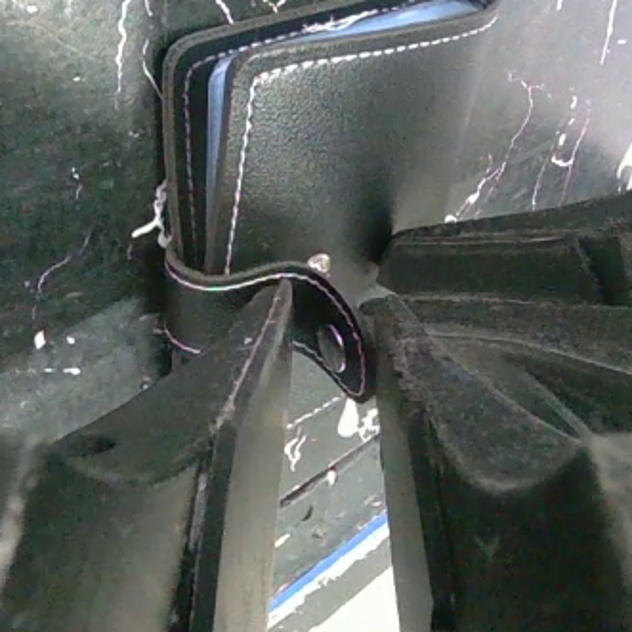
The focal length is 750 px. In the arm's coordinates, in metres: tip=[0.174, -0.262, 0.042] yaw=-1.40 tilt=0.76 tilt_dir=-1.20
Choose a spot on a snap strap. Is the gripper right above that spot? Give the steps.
Snap strap: at (308, 304)
Where the gripper would land: (330, 302)
Gap right in the image ≈ -0.003 m
Gap up in the image ≈ -0.001 m
Image right, in the arm's axes = (cos(yaw), sin(yaw)) = (cos(-1.40), sin(-1.40)) = (0.170, -0.985)
Image up, in the arm's axes = (-sin(yaw), cos(yaw)) = (0.985, 0.170)
Move = gap right × image right + gap up × image up = -0.003 × (0.170, -0.985) + (-0.001) × (0.985, 0.170) = (-0.001, 0.003) m
Goal = tip + move = (0.174, -0.262) + (-0.001, 0.003) = (0.173, -0.259) m
Distance to move = √((-0.001)² + 0.003²) = 0.003 m
Lined up (within 0.02 m)? 0.003 < 0.02, so yes
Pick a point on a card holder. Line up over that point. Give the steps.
Card holder: at (338, 136)
Where the gripper would land: (330, 302)
Gap right in the image ≈ 0.015 m
Gap up in the image ≈ 0.025 m
Image right, in the arm's axes = (cos(yaw), sin(yaw)) = (cos(-1.40), sin(-1.40)) = (0.170, -0.985)
Image up, in the arm's axes = (-sin(yaw), cos(yaw)) = (0.985, 0.170)
Move = gap right × image right + gap up × image up = 0.015 × (0.170, -0.985) + 0.025 × (0.985, 0.170) = (0.027, -0.011) m
Goal = tip + move = (0.174, -0.262) + (0.027, -0.011) = (0.201, -0.273) m
Distance to move = √(0.027² + (-0.011)²) = 0.029 m
Already lined up (within 0.02 m)? 0.029 ≥ 0.02, so no
